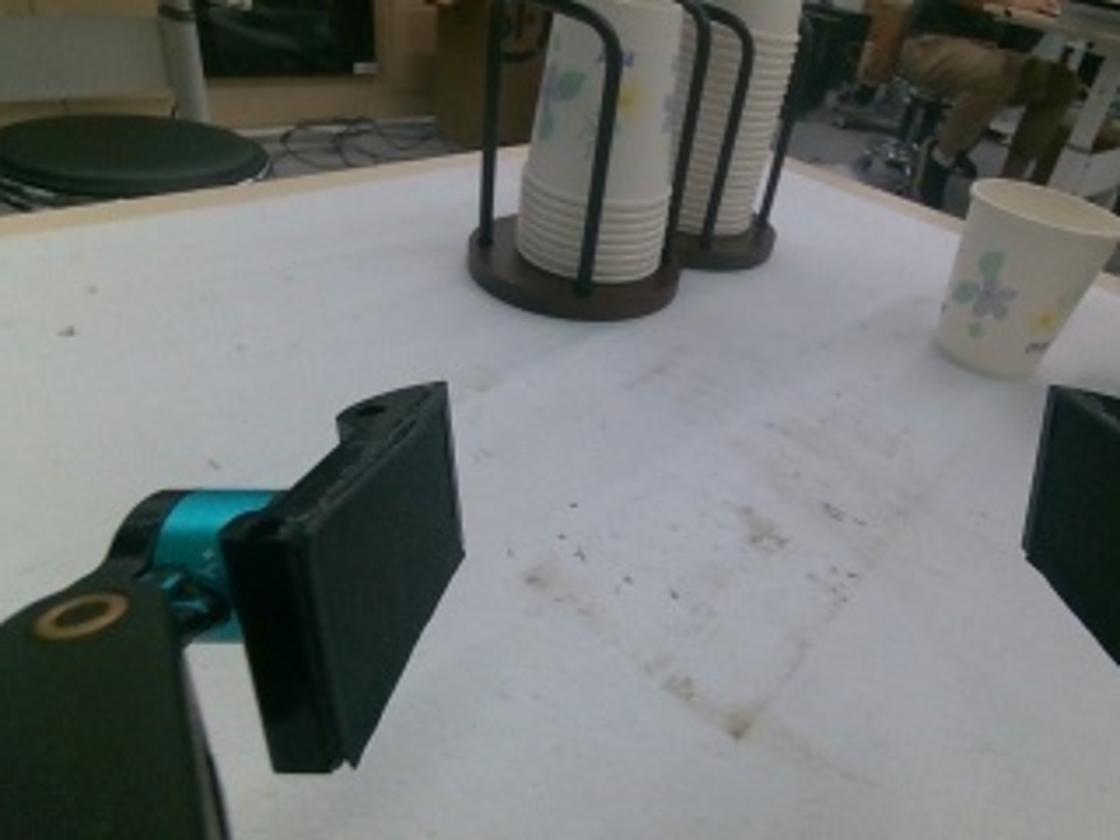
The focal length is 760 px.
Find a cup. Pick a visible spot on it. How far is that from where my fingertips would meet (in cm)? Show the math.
Where the fingertips would meet: at (740, 470), depth ≈ 11.4 cm
Cup: at (1037, 239), depth ≈ 33.4 cm
Ahead = object depth − fingertip depth = 33.4 − 11.4 = 22.0 cm
Right of the fingertips ≈ 15.0 cm
Down from the fingertips ≈ -8.7 cm
Straight-line distance = √(ahead² + right² + down²) = √(22.0² + 15.0² + (-8.7)²) = 28.0 cm
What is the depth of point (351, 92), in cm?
262.8
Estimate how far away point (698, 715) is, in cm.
18.9
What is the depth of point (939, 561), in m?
0.255
